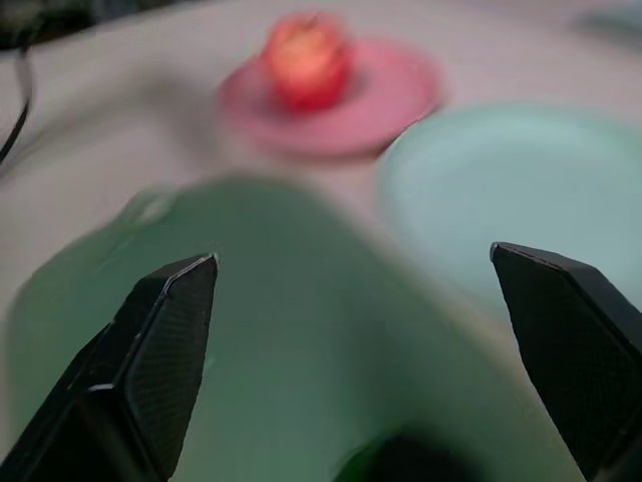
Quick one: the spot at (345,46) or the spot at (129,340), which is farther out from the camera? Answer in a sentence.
In terms of distance to the camera, between the spot at (129,340) and the spot at (345,46) the larger belongs to the spot at (345,46).
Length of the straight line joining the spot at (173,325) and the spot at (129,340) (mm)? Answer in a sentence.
The direct distance between the spot at (173,325) and the spot at (129,340) works out to 11 millimeters.
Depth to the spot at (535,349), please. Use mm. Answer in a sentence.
Looking through the camera, the spot at (535,349) is about 81 millimeters away.
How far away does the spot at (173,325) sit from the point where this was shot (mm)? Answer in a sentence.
Seen from the camera, the spot at (173,325) lies at a depth of 71 millimeters.
